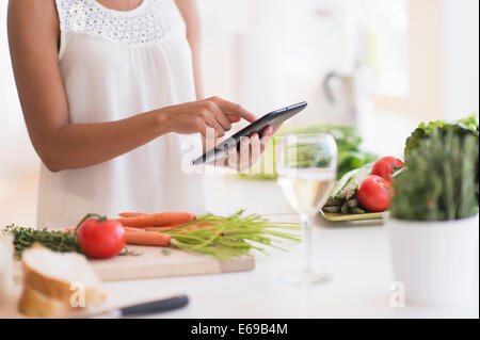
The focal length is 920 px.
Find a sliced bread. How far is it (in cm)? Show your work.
Pixel: (57, 280)
Edge pixels: (24, 277), (100, 285)
Size in pixels = sqrt((100 - 24)**2 + (285 - 277)**2) = 76 px
Real size ~ 9.6 cm
Distance = focal length * real size / size in pixels = 920 * 9.6 / 76 = 116.2 cm
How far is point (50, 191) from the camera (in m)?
1.931
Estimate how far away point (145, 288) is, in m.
1.245
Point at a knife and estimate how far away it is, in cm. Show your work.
Pixel: (146, 307)
Edge pixels: (89, 316), (188, 301)
Size in pixels = sqrt((188 - 89)**2 + (316 - 301)**2) = 100 px
Real size ~ 12.5 cm
Distance = focal length * real size / size in pixels = 920 * 12.5 / 100 = 115.0 cm
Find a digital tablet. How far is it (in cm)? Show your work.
Pixel: (250, 130)
Edge pixels: (193, 163), (305, 101)
Size in pixels = sqrt((305 - 193)**2 + (163 - 101)**2) = 128 px
Real size ~ 20.6 cm
Distance = focal length * real size / size in pixels = 920 * 20.6 / 128 = 148.1 cm
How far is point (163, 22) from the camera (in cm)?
196.0
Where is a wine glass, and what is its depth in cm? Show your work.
Pixel: (306, 187)
Edge pixels: (306, 134), (307, 284)
Size in pixels = sqrt((307 - 306)**2 + (284 - 134)**2) = 150 px
Real size ~ 18.9 cm
Distance = focal length * real size / size in pixels = 920 * 18.9 / 150 = 115.9 cm
